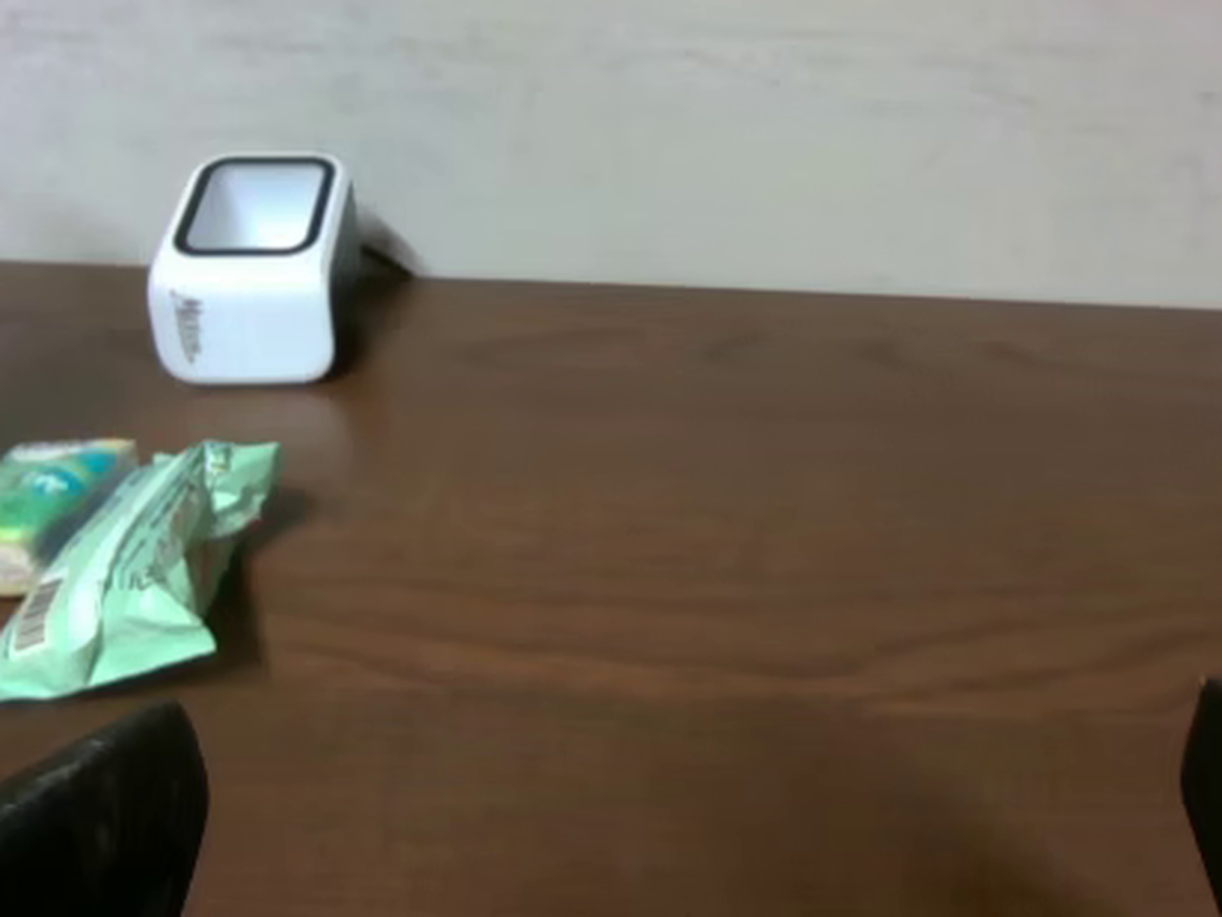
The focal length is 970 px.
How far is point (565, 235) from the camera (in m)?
0.605
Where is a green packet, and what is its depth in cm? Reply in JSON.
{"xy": [108, 618], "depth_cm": 29.8}
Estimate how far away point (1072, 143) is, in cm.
56.1
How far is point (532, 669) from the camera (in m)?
0.329
